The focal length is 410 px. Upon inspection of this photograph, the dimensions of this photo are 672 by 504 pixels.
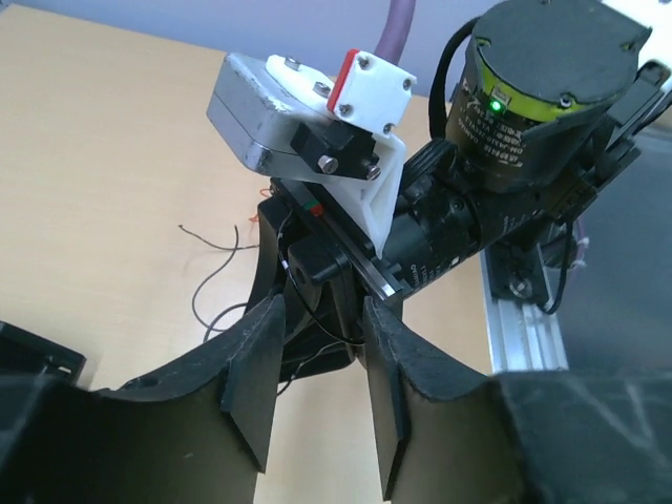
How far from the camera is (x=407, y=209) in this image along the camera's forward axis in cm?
19.1

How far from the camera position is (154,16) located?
628 mm

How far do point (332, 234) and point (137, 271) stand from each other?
31.2 centimetres

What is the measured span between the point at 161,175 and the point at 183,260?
123 mm

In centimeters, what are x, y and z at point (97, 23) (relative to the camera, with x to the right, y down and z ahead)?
(-36.6, -35.4, 61.5)

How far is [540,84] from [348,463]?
1.041 ft

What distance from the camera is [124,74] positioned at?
56.4 centimetres

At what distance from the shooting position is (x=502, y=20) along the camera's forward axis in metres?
0.150

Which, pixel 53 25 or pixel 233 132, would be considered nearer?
pixel 233 132

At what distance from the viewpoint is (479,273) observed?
487 millimetres

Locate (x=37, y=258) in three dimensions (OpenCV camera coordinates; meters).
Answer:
(-0.292, 0.001, 0.393)

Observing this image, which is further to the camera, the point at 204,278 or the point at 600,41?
the point at 204,278

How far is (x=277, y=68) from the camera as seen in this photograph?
128 mm

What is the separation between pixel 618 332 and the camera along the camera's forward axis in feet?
1.581

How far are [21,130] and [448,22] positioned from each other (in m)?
0.587

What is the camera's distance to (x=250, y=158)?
12.8 cm

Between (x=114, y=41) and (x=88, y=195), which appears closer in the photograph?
(x=88, y=195)

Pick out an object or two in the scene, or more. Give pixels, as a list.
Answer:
- loose thin wire (235, 248)
